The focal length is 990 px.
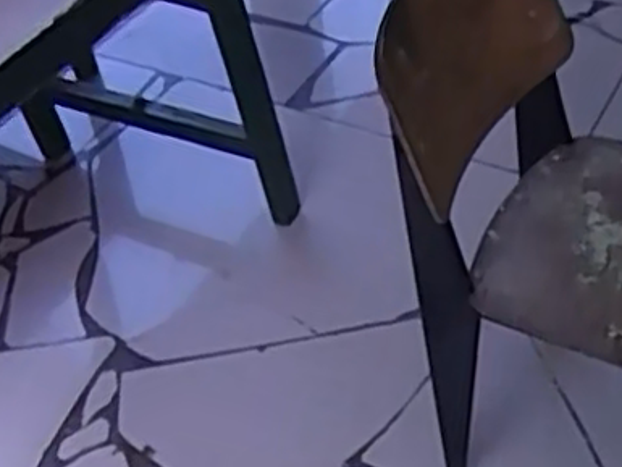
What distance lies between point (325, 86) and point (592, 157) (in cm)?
140.3

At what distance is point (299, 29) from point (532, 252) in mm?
1521

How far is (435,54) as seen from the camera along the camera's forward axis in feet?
4.17

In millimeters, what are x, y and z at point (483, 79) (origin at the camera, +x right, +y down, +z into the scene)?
(233, -206, 1314)

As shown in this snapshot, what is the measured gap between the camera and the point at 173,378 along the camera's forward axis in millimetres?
1916

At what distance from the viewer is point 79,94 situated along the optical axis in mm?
2205

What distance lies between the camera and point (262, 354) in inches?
74.09

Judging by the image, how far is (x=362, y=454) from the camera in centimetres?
170.7

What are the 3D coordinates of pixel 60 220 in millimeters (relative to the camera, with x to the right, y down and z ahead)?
(-535, -32, 2211)

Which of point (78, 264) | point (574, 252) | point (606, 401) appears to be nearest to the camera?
point (574, 252)

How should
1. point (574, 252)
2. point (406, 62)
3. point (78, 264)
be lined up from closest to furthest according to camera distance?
point (406, 62)
point (574, 252)
point (78, 264)

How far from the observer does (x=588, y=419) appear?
165.4 cm

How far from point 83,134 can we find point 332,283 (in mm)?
754

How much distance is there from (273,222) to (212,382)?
0.44 meters

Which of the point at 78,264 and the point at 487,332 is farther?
the point at 78,264

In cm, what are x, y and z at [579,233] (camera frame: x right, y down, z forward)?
(36.9, 0.1, 135.2)

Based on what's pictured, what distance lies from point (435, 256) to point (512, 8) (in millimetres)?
361

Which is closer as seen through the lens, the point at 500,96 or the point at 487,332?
the point at 500,96

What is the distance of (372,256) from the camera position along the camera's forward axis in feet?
6.84

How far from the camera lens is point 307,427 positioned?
1839 mm

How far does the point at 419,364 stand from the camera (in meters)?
1.79

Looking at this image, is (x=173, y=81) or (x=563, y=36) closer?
(x=563, y=36)

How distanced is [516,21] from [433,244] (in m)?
0.34
